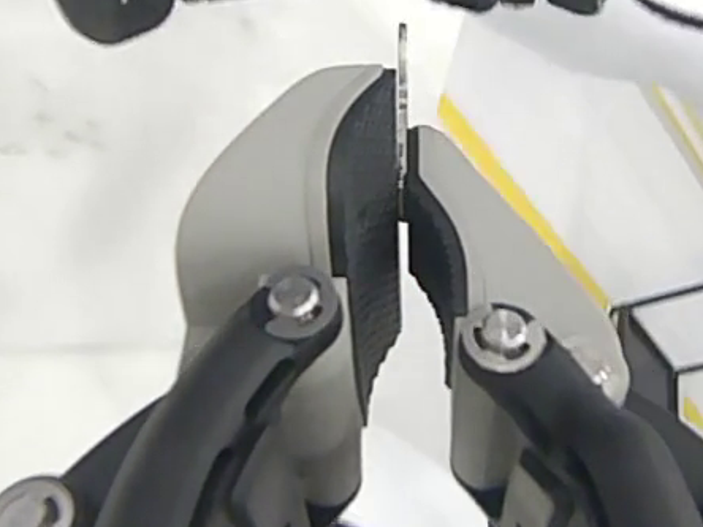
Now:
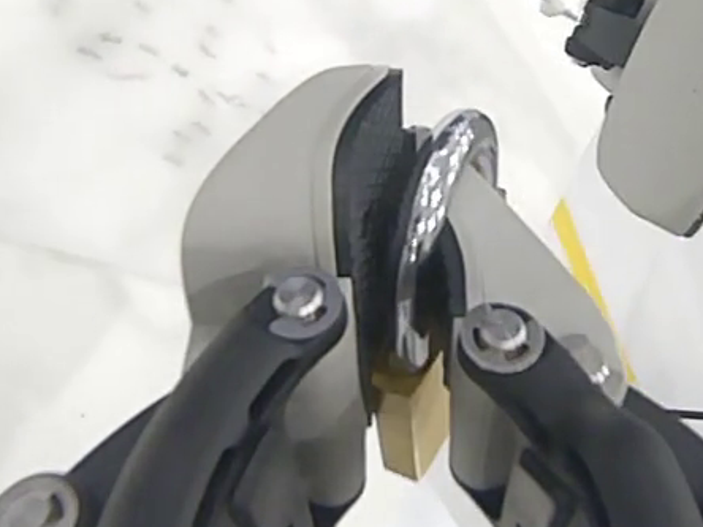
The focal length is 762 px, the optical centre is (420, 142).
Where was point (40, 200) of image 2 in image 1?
out of view
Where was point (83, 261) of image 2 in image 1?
out of view
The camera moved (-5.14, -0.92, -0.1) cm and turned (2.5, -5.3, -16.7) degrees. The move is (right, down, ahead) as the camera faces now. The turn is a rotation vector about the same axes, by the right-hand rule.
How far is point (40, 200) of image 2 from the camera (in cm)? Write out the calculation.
Same point in image 1: out of view, so can't triangulate
Estimated depth: about 23.5 cm
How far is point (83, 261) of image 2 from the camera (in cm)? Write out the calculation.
Same point in image 1: out of view, so can't triangulate
Estimated depth: about 24.6 cm
